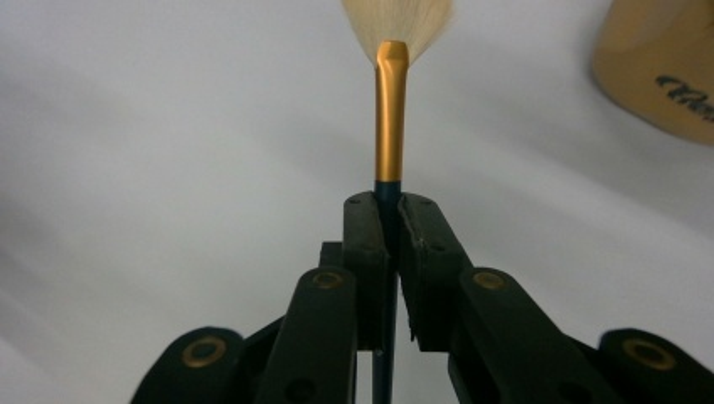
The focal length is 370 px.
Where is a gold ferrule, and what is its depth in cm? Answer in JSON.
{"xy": [393, 54], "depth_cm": 7.8}
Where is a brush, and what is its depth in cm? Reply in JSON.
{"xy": [398, 26], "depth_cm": 7.7}
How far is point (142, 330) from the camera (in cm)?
18.0
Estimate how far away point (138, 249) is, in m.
0.183
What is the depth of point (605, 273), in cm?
15.1
